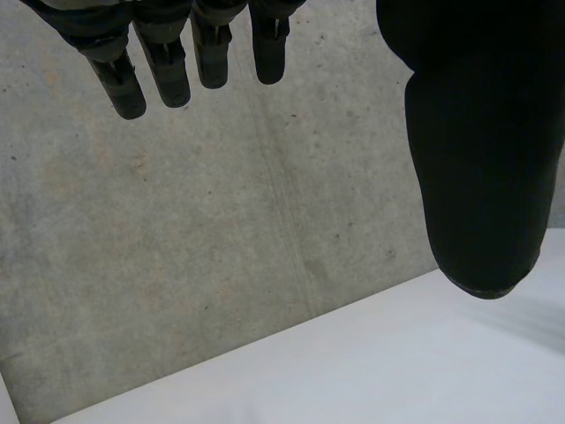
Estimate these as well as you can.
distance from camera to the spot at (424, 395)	0.412 m
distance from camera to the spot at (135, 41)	0.653 m
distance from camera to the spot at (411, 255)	0.811 m
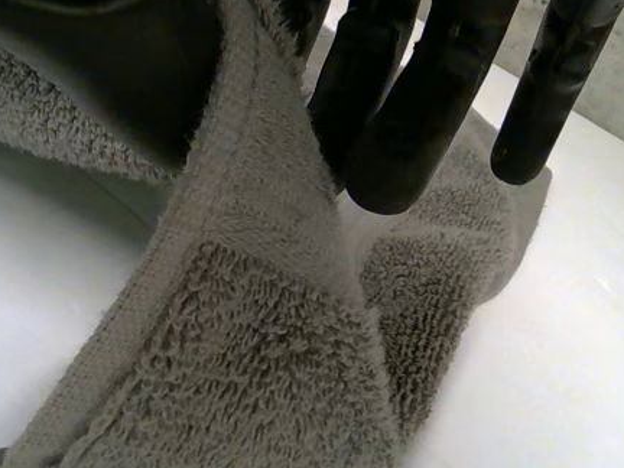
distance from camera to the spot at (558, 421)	0.208 m
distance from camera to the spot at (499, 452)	0.186 m
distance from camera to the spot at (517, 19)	0.614 m
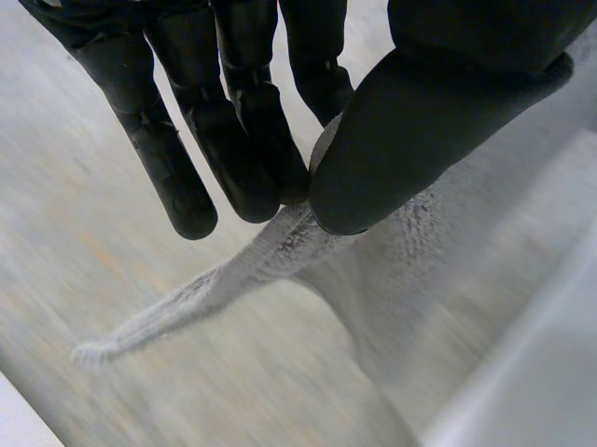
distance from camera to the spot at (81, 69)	0.675 m
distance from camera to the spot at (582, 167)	0.713 m
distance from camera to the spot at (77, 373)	0.578 m
